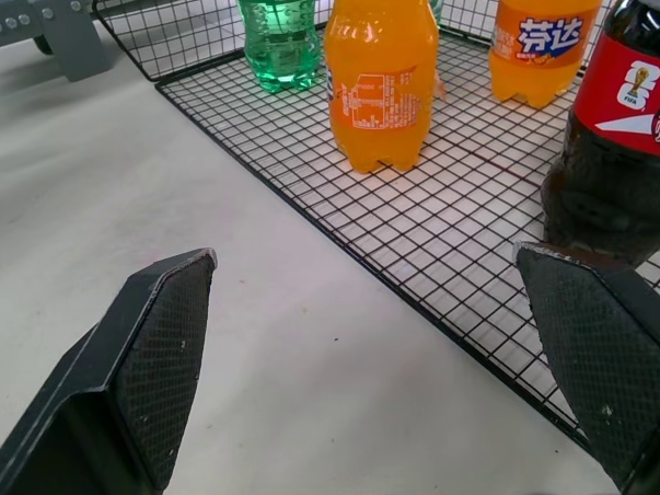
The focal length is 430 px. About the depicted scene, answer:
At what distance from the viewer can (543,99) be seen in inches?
12.70

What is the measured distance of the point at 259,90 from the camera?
1.235 ft

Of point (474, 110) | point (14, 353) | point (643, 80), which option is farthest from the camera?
point (474, 110)

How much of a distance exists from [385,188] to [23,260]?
0.216 meters

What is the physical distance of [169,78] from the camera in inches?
15.79

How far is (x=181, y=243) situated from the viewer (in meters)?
0.243

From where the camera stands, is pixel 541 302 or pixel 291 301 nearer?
pixel 541 302

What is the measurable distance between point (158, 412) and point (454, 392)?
133mm

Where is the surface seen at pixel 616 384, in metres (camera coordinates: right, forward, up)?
(0.046, 0.070, -0.022)

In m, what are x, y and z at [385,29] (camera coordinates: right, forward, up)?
(0.028, 0.215, 0.110)

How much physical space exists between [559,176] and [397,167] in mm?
99

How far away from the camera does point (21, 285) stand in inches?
8.96

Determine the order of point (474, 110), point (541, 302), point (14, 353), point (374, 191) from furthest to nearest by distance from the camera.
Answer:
point (474, 110) → point (374, 191) → point (14, 353) → point (541, 302)

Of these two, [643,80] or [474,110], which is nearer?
[643,80]

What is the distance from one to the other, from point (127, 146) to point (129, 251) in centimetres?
11.8

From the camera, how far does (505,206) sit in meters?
0.251

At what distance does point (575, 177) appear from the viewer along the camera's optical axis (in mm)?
196

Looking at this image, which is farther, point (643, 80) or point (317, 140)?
point (317, 140)

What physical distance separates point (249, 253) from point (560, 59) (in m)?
0.258

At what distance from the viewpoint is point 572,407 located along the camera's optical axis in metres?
0.082

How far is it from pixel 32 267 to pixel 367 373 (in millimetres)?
195

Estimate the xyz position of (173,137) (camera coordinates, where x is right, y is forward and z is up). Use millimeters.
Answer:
(-120, 326, 84)

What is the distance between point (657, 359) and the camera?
62 mm
